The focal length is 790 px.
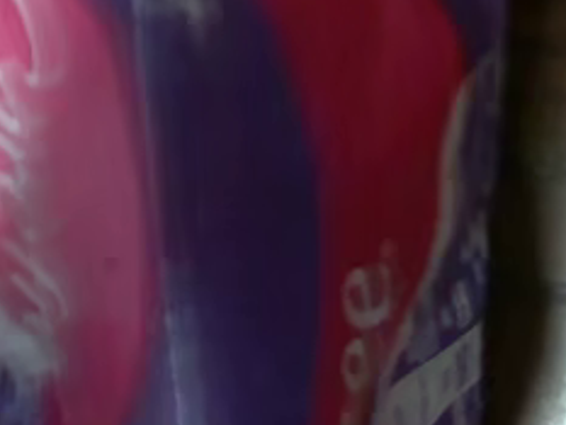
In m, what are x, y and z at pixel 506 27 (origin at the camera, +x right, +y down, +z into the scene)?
(0.026, -0.022, 0.090)

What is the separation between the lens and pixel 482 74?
8.4cm

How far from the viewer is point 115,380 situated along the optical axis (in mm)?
70

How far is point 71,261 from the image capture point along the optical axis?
0.067m

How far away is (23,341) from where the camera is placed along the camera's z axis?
7.5 cm

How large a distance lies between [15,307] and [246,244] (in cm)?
2.4

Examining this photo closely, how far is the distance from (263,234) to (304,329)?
1.1cm

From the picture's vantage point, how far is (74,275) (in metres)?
0.068

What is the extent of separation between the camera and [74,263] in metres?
0.067

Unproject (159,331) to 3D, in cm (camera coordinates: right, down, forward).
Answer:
(-1.0, 1.0, 6.5)

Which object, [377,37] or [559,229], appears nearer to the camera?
[377,37]

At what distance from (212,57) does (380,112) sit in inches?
0.75

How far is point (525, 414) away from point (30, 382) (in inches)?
2.75

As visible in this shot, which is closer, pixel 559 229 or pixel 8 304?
pixel 8 304

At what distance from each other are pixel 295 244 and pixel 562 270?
0.160 ft

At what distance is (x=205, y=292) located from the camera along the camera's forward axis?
6.4 centimetres

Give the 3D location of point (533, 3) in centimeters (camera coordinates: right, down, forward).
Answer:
(2.9, -2.4, 8.9)

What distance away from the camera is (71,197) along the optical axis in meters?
0.064

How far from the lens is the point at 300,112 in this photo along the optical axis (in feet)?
0.206

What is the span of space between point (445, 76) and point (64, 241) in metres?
0.039

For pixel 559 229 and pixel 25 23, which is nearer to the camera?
pixel 25 23
